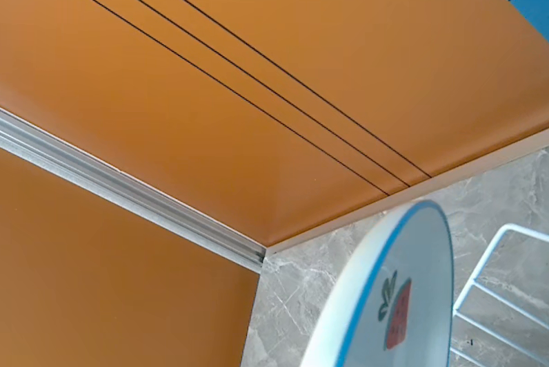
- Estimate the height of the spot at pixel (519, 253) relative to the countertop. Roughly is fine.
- ~0 centimetres
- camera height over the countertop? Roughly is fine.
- ~43 centimetres
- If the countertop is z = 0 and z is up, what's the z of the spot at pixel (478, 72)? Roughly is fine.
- ~9 centimetres
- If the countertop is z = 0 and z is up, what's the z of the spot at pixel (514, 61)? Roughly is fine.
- ~8 centimetres
